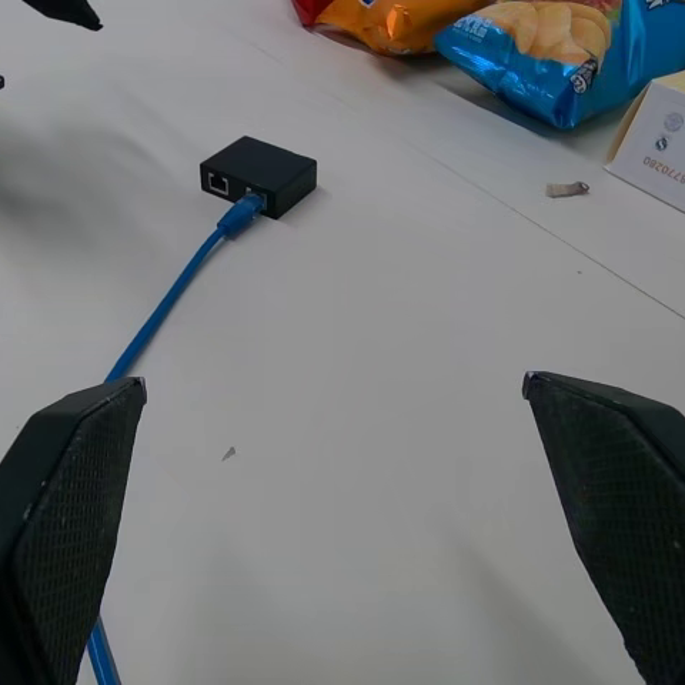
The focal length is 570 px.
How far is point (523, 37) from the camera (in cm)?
39.3
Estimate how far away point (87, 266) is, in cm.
28.4
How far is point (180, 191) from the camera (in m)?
0.34
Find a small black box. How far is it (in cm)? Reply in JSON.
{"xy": [256, 167], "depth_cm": 32.8}
